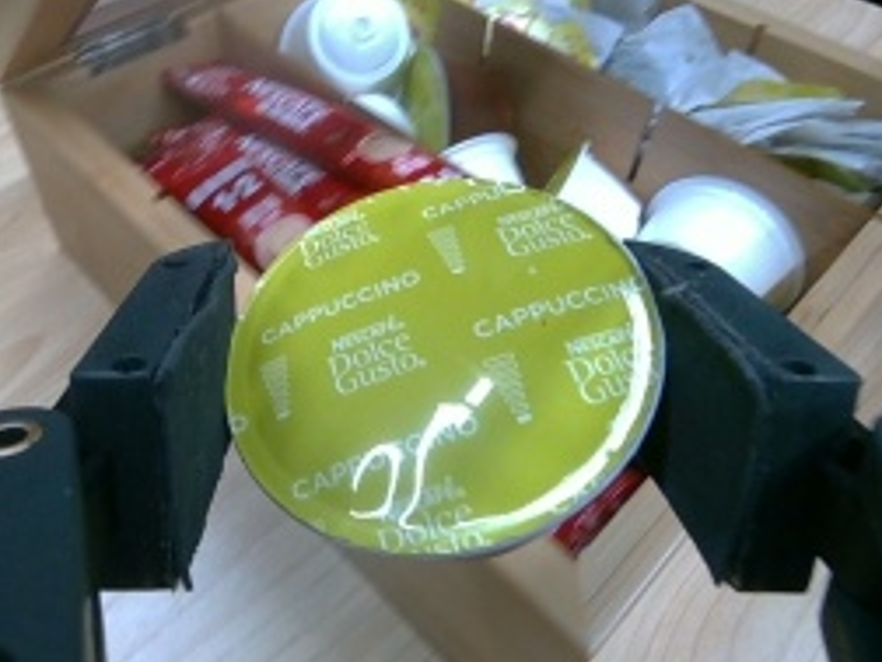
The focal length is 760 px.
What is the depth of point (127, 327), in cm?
7.8
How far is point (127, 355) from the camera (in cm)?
7.2
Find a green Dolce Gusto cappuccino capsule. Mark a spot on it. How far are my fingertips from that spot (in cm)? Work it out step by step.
Where the fingertips would meet: pixel (415, 306), depth ≈ 11.4 cm
Green Dolce Gusto cappuccino capsule: pixel (446, 373), depth ≈ 7.8 cm
Ahead = object depth − fingertip depth = 7.8 − 11.4 = -3.6 cm
Right of the fingertips ≈ 0.0 cm
Down from the fingertips ≈ 0.4 cm
Straight-line distance = √(ahead² + right² + down²) = √((-3.6)² + 0.0² + 0.4²) = 3.6 cm
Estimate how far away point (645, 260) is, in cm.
8.8
